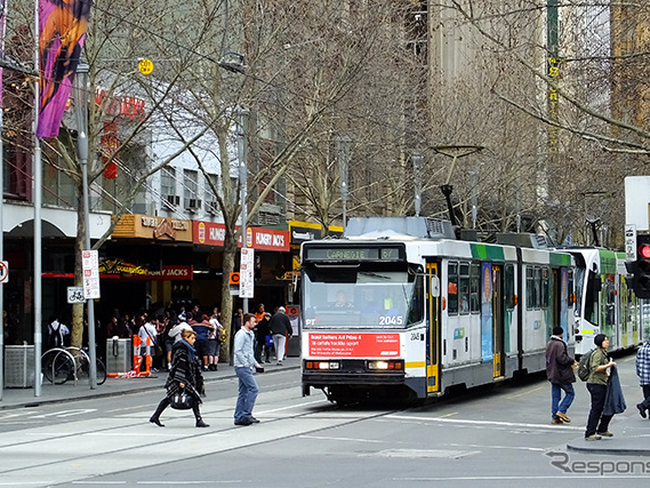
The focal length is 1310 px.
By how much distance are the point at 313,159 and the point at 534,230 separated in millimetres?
23752

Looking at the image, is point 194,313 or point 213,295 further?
point 213,295

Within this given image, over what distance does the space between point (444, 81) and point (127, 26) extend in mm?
25746

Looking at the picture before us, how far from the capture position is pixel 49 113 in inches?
1109

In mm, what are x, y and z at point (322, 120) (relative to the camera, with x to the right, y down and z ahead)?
(-73, -3956, 41938)

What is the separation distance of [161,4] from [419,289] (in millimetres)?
15851

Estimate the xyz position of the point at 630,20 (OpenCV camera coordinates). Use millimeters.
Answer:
(5025, -3689, 21545)

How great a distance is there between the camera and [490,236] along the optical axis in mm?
30748

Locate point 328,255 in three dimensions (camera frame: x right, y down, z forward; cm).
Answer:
(6, 20, 2317)

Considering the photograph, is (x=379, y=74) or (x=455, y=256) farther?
(x=379, y=74)

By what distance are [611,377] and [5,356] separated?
57.6 ft

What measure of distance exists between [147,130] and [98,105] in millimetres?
4113

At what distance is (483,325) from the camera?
1039 inches

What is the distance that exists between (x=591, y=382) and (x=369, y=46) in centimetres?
2143

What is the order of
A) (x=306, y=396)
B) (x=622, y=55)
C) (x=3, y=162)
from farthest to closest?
(x=3, y=162) > (x=306, y=396) > (x=622, y=55)

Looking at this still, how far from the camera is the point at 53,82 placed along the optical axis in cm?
2777

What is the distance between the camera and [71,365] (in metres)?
32.5

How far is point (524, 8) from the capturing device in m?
20.5

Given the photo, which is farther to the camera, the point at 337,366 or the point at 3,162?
the point at 3,162

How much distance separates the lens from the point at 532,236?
3147 centimetres

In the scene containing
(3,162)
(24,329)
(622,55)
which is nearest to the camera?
(622,55)

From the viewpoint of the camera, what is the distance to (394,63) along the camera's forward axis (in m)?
47.9

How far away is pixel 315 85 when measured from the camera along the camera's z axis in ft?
135
